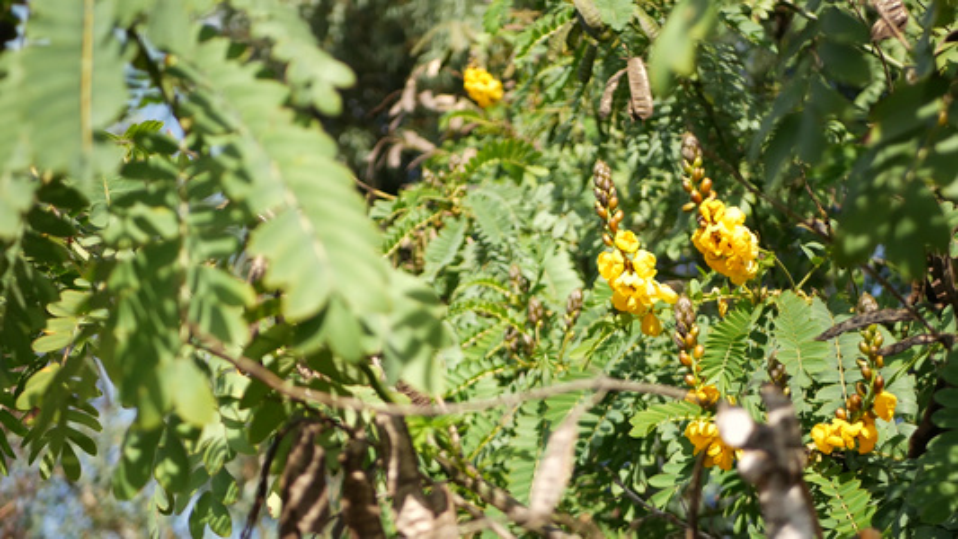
Could you check which is nearer to the camera, the brown branch at <426, 410> or the yellow flower cluster at <635, 281>? Tell me briefly.
Answer: Looks like the brown branch.
Roughly how long would you say the yellow flower cluster at <635, 281> is (metres)? A rough figure will do. Tell me briefly.
Answer: 0.1 m, roughly.
How far does the camera sit from the dried seed pod at <638, 90> (metres)? A rough figure will do. Tell me briefly.
Answer: Roughly 1.6 m.
